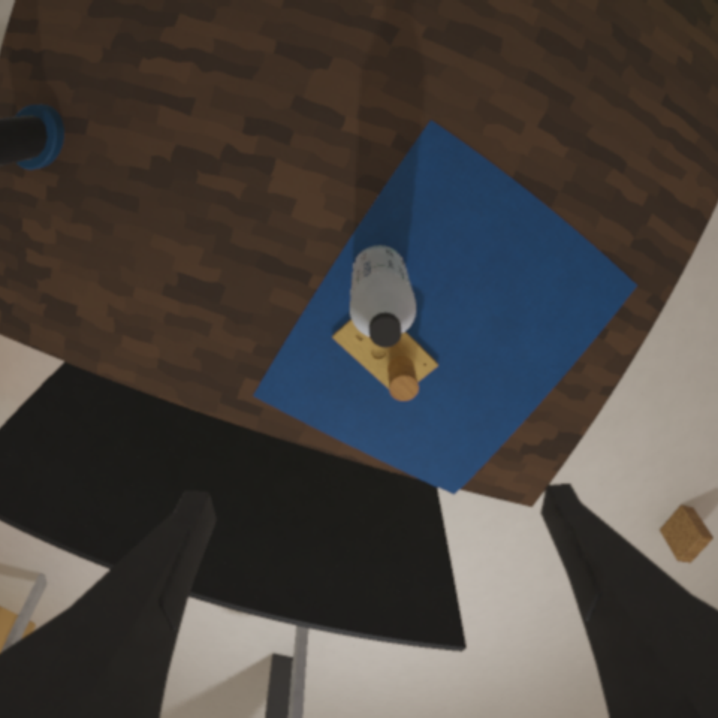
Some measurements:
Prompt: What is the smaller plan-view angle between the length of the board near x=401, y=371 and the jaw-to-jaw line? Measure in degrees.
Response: 47 degrees

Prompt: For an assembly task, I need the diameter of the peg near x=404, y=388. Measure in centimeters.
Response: 3.8 cm

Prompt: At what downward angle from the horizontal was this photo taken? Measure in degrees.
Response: 63 degrees

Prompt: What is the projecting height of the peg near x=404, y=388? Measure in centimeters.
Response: 5.5 cm

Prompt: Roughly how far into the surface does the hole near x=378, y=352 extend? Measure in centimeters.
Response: 0.6 cm

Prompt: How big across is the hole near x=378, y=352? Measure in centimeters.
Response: 2.0 cm

